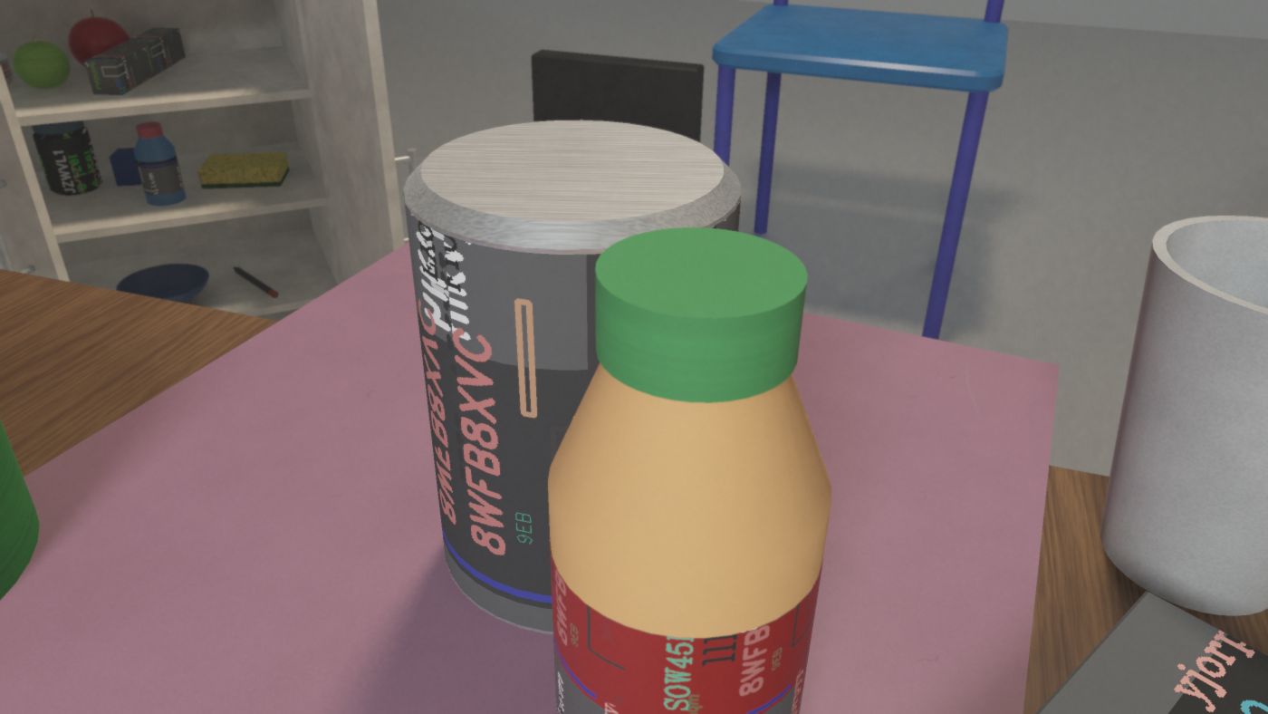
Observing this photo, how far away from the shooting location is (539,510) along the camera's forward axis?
21.0cm

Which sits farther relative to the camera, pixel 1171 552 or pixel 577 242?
pixel 1171 552

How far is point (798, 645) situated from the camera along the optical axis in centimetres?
15.2

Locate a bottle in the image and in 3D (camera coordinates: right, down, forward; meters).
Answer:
[689,487], at (0.008, 0.018, 0.131)

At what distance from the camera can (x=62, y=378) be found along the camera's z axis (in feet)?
1.097

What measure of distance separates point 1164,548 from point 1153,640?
45 mm

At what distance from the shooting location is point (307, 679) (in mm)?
222

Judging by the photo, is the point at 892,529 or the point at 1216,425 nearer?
the point at 1216,425

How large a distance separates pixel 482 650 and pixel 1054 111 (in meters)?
3.027

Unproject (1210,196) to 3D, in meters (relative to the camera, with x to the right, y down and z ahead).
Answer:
(1.368, -0.381, 2.238)

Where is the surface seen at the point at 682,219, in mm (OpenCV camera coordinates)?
(10, -27, 186)

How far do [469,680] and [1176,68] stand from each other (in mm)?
3844

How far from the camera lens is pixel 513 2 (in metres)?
4.241

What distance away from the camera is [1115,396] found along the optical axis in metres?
1.468

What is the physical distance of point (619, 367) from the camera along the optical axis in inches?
5.15

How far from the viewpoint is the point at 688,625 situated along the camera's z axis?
13.8 centimetres

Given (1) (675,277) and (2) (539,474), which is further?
(2) (539,474)

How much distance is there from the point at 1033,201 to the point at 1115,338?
65.7 cm
